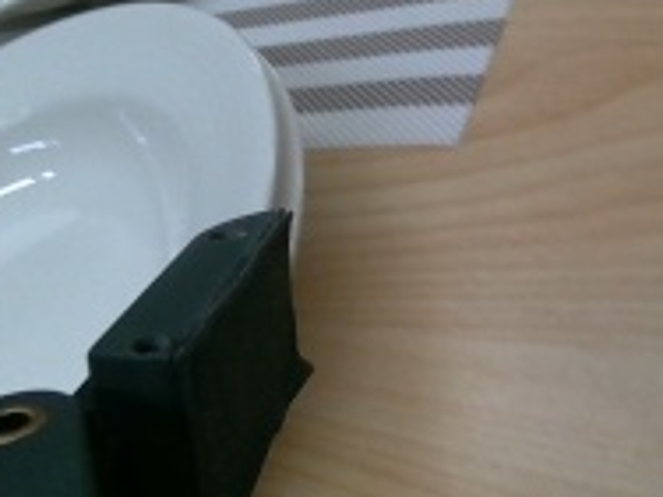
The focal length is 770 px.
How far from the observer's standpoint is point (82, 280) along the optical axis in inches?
8.84

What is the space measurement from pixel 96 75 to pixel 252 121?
74mm

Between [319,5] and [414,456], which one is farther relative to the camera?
[319,5]

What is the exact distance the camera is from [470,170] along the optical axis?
0.20 meters

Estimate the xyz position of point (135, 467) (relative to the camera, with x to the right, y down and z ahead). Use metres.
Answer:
(-0.017, 0.020, 0.076)

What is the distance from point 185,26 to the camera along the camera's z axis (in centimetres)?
20.9

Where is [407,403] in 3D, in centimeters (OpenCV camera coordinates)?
(1.7, 3.4, 17.0)

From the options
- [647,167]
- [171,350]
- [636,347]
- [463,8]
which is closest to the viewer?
[171,350]

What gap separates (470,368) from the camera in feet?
0.54

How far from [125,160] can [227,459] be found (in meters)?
0.16

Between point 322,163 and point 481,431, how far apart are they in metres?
0.10

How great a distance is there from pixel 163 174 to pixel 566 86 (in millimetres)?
109

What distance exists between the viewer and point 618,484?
5.33 inches

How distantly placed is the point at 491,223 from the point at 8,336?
13.8cm

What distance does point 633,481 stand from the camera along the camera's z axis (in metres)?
0.13

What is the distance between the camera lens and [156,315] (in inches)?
3.14

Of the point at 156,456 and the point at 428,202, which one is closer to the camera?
the point at 156,456

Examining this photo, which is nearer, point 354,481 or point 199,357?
point 199,357

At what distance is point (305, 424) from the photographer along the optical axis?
0.595 ft

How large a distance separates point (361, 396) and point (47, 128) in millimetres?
134

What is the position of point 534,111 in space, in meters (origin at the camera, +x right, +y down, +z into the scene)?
(0.054, -0.037, 0.197)

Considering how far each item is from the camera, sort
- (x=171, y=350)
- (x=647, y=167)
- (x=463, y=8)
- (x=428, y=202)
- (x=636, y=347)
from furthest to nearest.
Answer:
(x=463, y=8), (x=428, y=202), (x=647, y=167), (x=636, y=347), (x=171, y=350)

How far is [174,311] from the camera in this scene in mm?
80
